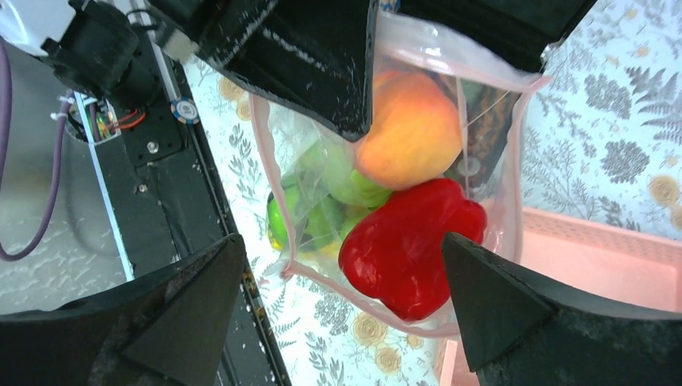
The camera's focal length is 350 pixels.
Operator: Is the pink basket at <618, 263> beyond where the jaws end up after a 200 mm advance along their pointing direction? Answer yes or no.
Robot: No.
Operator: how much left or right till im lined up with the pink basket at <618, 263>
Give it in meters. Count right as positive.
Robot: 0.337
